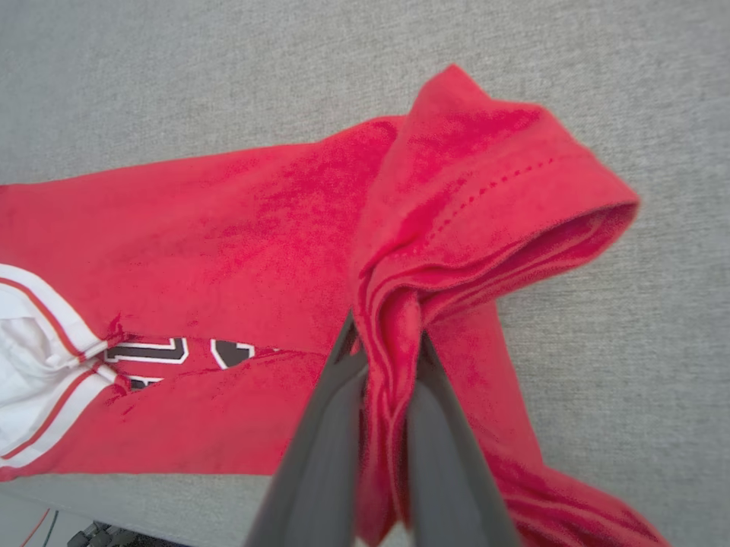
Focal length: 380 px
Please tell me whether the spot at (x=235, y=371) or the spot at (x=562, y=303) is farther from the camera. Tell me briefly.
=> The spot at (x=235, y=371) is deeper.
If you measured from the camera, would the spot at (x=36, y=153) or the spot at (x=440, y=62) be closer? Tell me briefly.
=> Should be the spot at (x=440, y=62).
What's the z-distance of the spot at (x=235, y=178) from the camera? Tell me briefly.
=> It's roughly 17.4 centimeters from the lens.
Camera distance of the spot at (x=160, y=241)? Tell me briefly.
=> I'd estimate 18.5 centimeters.
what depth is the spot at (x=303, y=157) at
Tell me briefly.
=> Maybe 16.0 centimeters.
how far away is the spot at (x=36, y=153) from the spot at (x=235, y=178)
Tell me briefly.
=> Around 16.7 centimeters.
